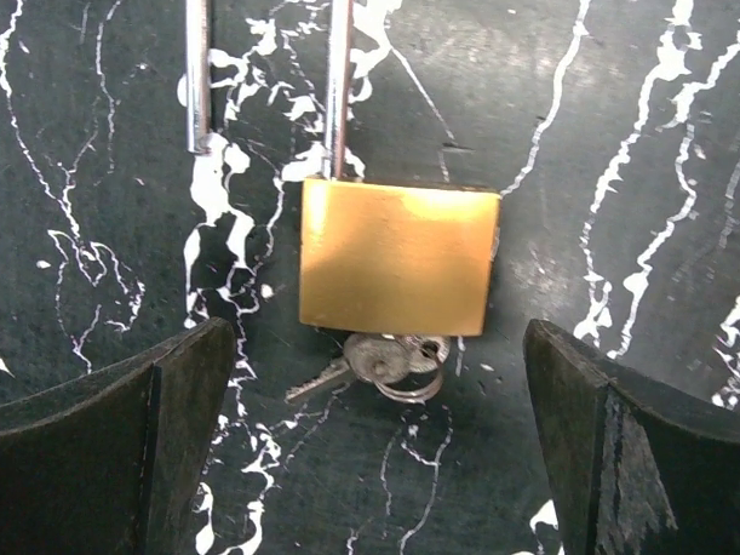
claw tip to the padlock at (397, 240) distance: 3 centimeters
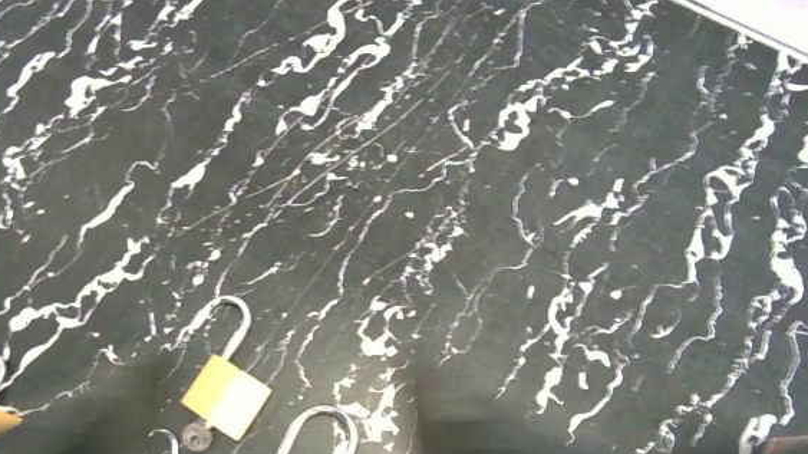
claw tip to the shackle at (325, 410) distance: 28 centimeters
